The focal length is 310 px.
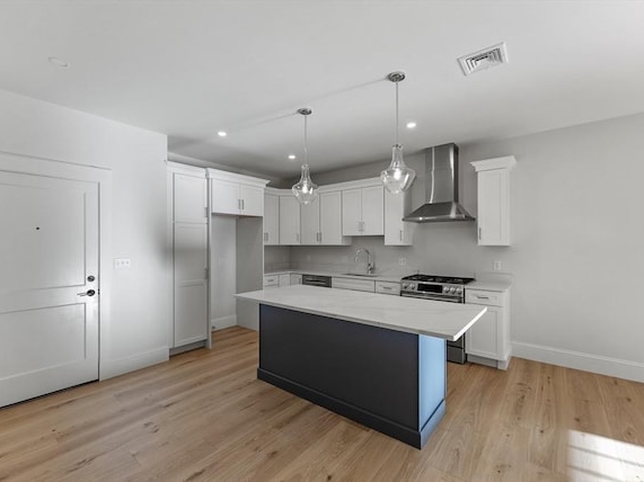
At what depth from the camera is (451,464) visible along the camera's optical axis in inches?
80.6

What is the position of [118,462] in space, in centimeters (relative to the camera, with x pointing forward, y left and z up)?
(201, 135, -147)

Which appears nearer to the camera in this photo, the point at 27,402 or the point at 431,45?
the point at 431,45

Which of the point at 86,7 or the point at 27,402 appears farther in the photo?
the point at 27,402

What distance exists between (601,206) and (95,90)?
17.2ft

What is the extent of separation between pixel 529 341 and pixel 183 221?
183 inches

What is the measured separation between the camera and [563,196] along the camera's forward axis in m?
3.79

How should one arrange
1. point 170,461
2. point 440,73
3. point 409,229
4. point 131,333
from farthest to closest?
point 409,229 → point 131,333 → point 440,73 → point 170,461

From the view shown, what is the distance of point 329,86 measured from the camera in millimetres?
2654

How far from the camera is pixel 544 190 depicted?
389 centimetres

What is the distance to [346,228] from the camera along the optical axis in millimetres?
5251

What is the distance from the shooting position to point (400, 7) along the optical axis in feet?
5.87

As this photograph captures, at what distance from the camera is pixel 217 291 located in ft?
17.0

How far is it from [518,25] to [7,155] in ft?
13.4

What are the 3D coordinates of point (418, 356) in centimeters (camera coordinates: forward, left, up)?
(224, -68, -82)

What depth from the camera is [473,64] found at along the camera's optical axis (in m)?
2.39

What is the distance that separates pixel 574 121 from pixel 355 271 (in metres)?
3.48

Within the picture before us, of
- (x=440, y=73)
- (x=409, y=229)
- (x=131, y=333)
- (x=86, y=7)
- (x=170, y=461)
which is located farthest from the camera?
(x=409, y=229)

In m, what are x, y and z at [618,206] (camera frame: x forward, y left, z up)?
(3.51, -3.21, 0.37)

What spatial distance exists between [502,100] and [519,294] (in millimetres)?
2394

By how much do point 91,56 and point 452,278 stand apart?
4.36 metres

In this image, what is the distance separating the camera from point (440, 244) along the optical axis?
4606mm
